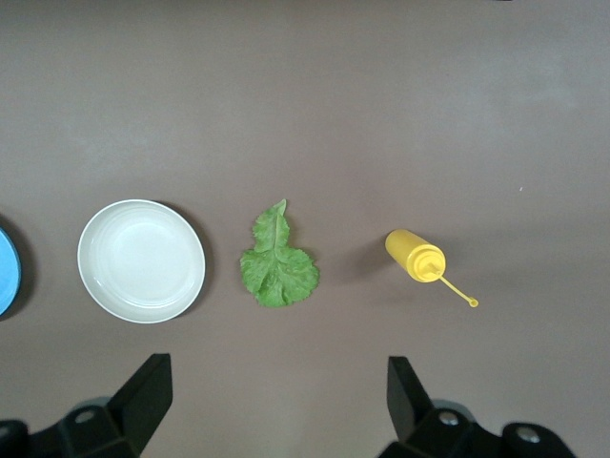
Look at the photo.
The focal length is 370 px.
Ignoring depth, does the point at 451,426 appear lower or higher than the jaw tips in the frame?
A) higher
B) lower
B
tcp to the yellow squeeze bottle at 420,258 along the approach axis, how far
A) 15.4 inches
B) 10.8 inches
B
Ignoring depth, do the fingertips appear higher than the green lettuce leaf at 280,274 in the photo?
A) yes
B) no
B
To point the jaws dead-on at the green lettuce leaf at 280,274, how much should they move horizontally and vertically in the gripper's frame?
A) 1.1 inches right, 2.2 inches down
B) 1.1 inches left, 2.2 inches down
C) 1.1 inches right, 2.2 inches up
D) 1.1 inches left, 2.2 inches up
B
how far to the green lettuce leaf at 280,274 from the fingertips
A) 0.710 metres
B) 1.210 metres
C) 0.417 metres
C
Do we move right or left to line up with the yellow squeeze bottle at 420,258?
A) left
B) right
B
